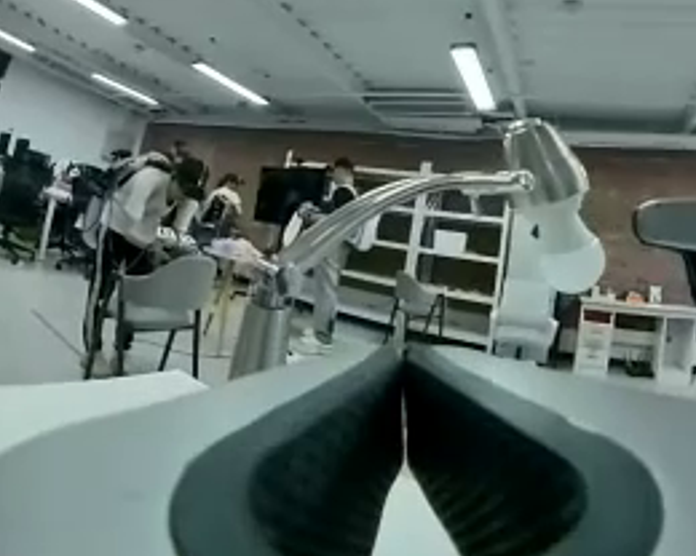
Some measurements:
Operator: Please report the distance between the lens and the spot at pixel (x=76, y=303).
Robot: 325 cm
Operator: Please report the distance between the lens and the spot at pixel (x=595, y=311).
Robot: 385 cm
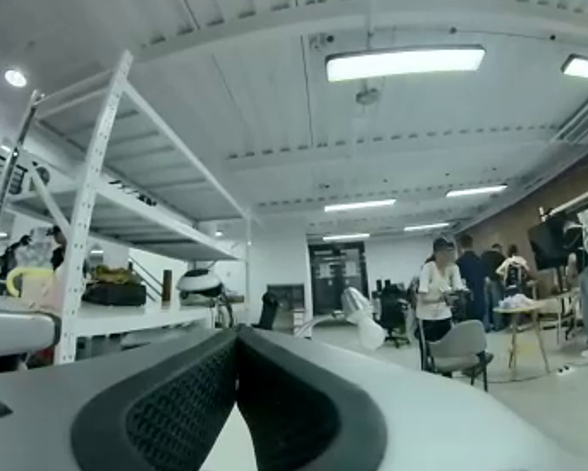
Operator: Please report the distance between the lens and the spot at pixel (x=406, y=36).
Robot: 166 cm
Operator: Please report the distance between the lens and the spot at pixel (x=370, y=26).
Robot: 134 cm
